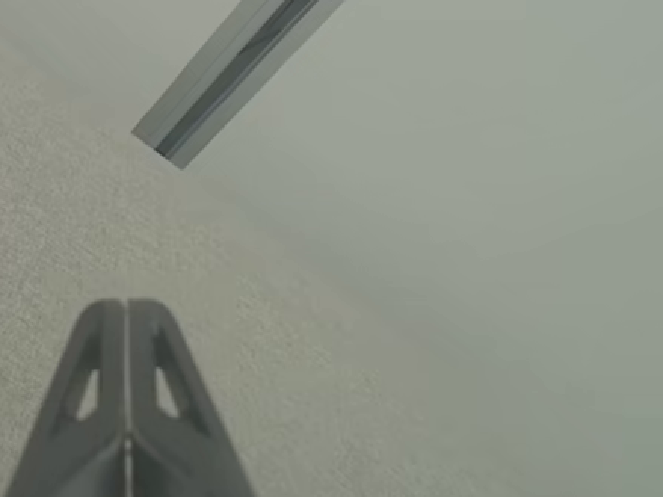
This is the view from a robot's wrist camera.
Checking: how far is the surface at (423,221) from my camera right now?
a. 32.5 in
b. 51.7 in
a. 32.5 in
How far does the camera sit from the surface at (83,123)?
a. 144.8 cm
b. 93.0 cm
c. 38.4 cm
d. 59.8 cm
c. 38.4 cm
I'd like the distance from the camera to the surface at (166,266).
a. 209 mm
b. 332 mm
b. 332 mm
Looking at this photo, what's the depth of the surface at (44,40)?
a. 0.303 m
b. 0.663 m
b. 0.663 m
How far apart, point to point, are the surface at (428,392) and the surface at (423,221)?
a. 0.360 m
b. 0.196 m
a. 0.360 m
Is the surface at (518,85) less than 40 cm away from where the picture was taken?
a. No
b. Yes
a. No
